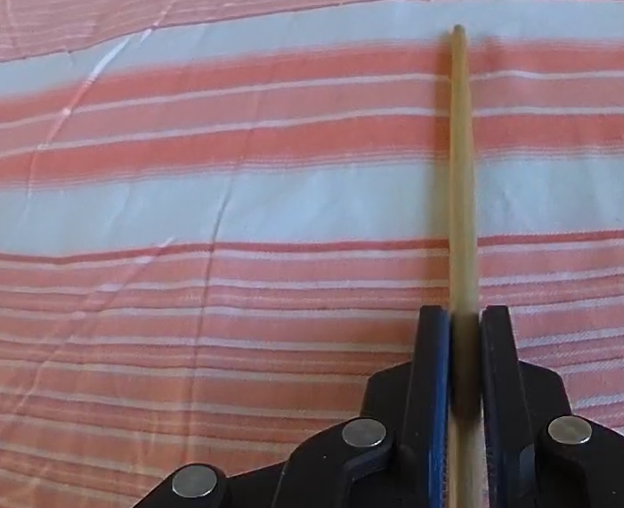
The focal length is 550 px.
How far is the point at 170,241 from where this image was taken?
157mm

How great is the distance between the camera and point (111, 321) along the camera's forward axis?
5.83 inches

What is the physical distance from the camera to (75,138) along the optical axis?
19.1cm

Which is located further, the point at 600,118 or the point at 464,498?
the point at 600,118

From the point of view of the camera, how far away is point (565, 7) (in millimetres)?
176

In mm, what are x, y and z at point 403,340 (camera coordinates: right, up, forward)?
(21, -20, 128)

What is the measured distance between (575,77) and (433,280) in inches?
3.43

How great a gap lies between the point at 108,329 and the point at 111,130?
3.05 inches

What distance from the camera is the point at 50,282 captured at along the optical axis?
160 millimetres

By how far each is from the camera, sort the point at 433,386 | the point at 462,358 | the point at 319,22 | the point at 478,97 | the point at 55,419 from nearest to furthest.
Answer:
1. the point at 433,386
2. the point at 462,358
3. the point at 55,419
4. the point at 478,97
5. the point at 319,22

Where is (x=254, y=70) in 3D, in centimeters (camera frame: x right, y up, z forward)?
(-2.2, 6.3, 18.8)

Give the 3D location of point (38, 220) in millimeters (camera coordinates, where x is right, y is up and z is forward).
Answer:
(-96, 8, 174)

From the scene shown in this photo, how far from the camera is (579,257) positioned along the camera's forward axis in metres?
0.127

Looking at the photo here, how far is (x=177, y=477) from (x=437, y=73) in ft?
0.476

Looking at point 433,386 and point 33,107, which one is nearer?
point 433,386

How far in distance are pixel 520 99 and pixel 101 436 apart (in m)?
0.156

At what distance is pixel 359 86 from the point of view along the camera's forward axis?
6.83 inches

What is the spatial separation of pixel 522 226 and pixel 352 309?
0.049m

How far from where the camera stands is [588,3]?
0.175 m

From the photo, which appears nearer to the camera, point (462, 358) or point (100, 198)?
point (462, 358)

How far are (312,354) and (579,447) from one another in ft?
0.239

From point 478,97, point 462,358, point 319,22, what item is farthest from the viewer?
point 319,22

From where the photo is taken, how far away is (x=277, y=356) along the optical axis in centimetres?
13.3
